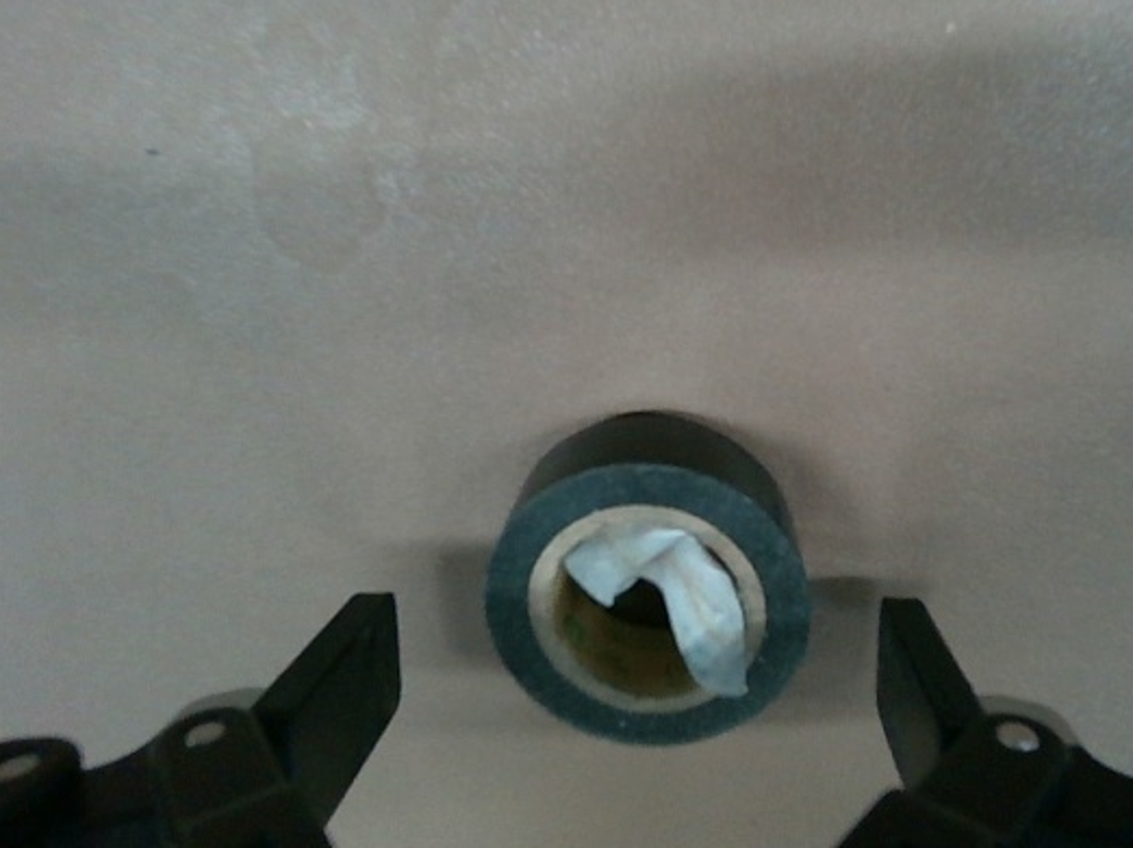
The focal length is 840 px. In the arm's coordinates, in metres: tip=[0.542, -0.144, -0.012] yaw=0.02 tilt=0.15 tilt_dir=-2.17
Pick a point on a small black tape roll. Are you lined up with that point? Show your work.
Small black tape roll: at (604, 669)
Spot straight below the gripper: (637, 654)
Gap right in the picture ≈ -0.002 m
Gap up in the picture ≈ 0.013 m
Picture right, in the arm's axes = (cos(yaw), sin(yaw)) = (cos(0.02), sin(0.02)) = (1.000, 0.020)
Picture up, in the arm's axes = (-sin(yaw), cos(yaw)) = (-0.020, 1.000)
Move = gap right * picture right + gap up * picture up = -0.002 * (1.000, 0.020) + 0.013 * (-0.020, 1.000) = (-0.002, 0.013) m
Target = tip + move = (0.542, -0.144) + (-0.002, 0.013) = (0.540, -0.131) m
Length of the move = sqrt((-0.002)^2 + 0.013^2) = 0.013 m
Lined up (within 0.02 m)? 0.013 < 0.02, so yes
